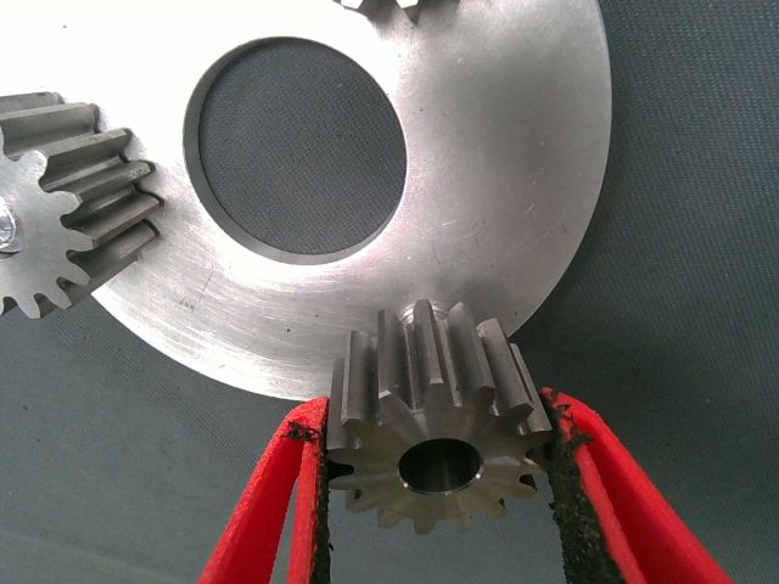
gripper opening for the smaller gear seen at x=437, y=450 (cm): 3.9
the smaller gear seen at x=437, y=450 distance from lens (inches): 3.6
